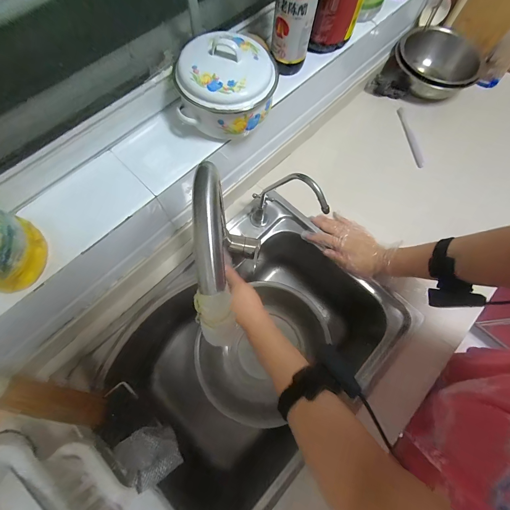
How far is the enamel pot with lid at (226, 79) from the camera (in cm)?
41.1
